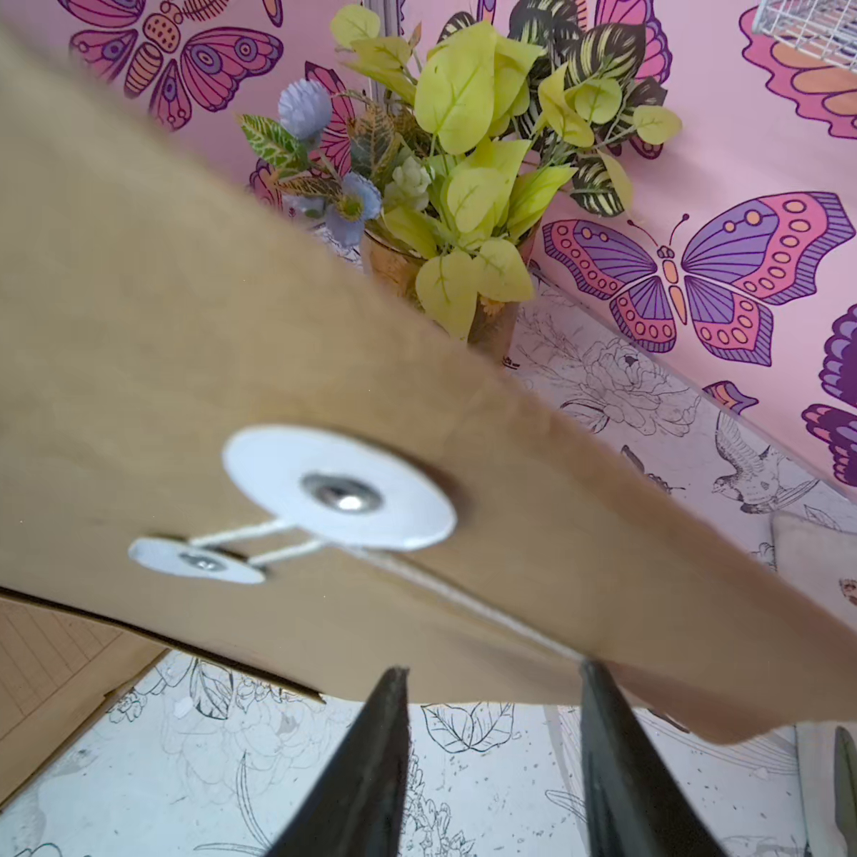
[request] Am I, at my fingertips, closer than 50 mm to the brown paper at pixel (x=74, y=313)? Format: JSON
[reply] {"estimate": false}
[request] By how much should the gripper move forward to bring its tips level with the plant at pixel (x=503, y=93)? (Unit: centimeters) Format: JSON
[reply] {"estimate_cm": 35.5}
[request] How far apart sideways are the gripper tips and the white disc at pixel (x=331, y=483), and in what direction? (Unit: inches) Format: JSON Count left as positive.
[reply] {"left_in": 0.9}
